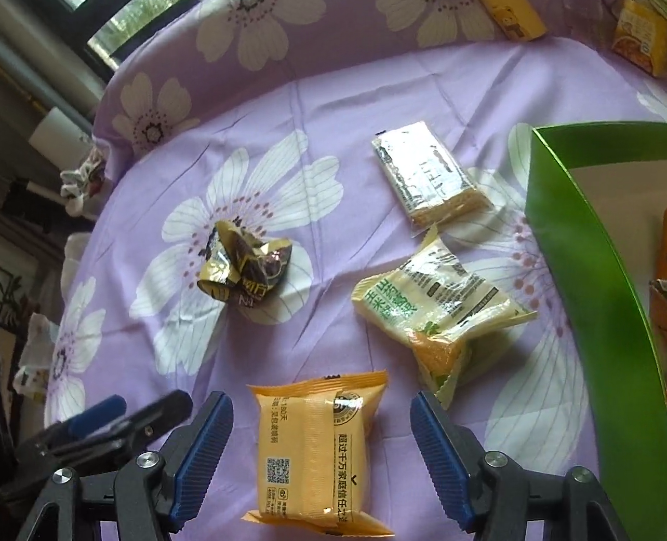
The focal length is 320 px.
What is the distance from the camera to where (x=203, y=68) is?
45.2cm

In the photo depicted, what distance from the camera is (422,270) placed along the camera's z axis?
171 mm

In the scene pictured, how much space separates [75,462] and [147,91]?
2.102 feet

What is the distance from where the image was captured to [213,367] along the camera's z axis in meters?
0.224

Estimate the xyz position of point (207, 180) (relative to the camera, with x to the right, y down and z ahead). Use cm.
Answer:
(-15.1, -11.3, 36.0)

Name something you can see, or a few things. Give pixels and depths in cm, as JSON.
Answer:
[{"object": "green box", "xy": [580, 247], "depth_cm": 12.0}, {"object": "pale green-printed packet", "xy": [435, 305], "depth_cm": 16.0}, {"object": "crumpled gold wrapper", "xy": [242, 264], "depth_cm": 20.4}, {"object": "silver cracker pack", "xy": [429, 176], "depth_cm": 21.7}, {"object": "orange snack packet", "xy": [318, 449], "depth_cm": 13.8}]

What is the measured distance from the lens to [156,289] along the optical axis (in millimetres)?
299

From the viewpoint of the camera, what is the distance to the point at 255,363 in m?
0.213

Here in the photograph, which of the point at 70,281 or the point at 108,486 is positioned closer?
the point at 108,486

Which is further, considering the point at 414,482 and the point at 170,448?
the point at 414,482

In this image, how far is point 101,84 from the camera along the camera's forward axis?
0.906m

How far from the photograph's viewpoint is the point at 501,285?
17.6 centimetres

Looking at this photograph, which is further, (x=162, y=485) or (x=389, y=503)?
(x=389, y=503)

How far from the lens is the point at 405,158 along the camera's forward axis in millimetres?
236

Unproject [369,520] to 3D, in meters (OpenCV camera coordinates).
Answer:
(0.018, 0.116, 0.116)

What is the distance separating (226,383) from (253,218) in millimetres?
154

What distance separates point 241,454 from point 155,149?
559 millimetres

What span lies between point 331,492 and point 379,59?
0.483 meters
